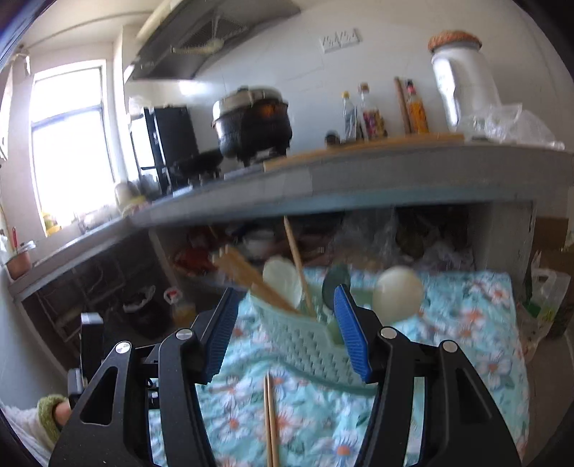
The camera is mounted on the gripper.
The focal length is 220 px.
Of the surface at column 149, row 311 and the surface at column 226, row 120, nearest the camera position is the surface at column 226, row 120.
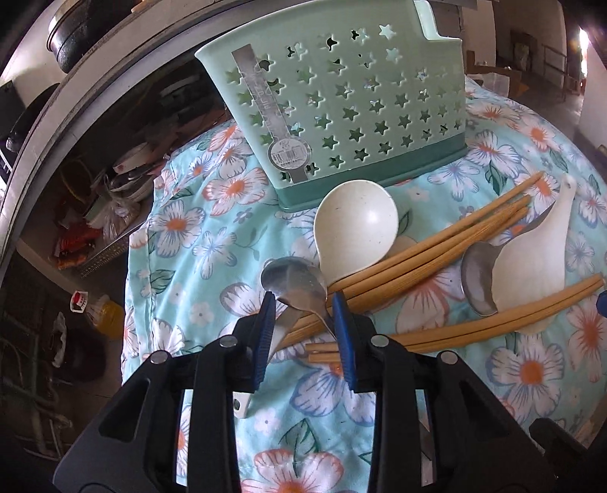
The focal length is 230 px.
Of the surface at column 419, row 362 and the surface at column 124, row 373, nearest the camera position is the surface at column 419, row 362.
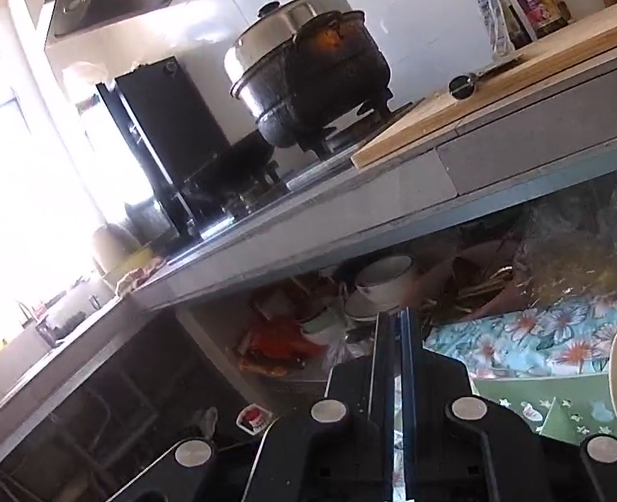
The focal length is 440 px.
Of the surface at column 121, row 454 and the surface at column 506, row 213, nearest the camera position is the surface at column 506, row 213.
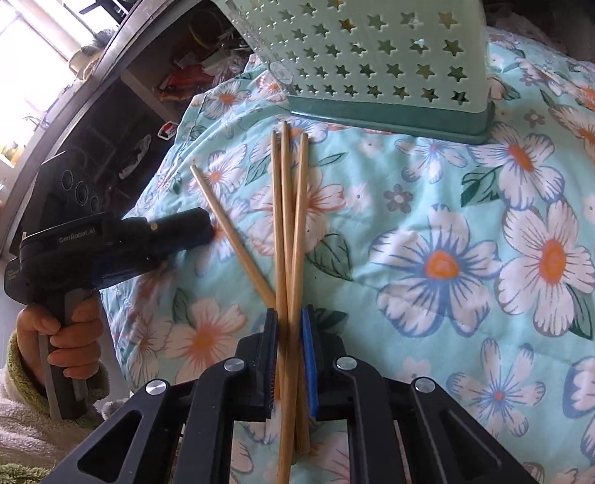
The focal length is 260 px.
Of the surface at column 216, row 374 and the surface at column 381, row 154, nearest the camera position is the surface at column 216, row 374.
